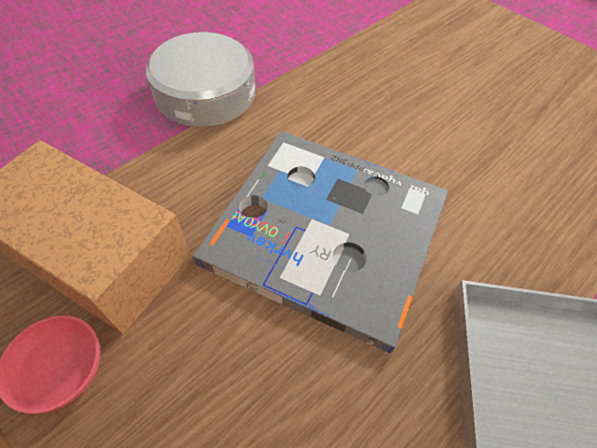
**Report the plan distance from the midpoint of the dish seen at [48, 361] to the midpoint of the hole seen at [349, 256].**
17.7 cm.

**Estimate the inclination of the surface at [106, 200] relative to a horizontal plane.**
0 degrees.

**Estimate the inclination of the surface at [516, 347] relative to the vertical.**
90 degrees.

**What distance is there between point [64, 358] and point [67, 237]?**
6.8 cm.

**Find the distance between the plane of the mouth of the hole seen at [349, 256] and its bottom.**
0.6 cm.

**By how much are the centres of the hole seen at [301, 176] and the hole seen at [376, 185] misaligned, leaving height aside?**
5.4 cm.

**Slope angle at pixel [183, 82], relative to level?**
0 degrees.

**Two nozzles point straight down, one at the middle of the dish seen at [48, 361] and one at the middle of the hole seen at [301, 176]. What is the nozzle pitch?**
18.7 cm.

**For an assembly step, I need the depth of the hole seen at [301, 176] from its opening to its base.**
0.6 cm.

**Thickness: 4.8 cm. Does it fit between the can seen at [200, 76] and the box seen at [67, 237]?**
Yes.

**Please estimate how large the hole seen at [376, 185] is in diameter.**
1.8 cm.

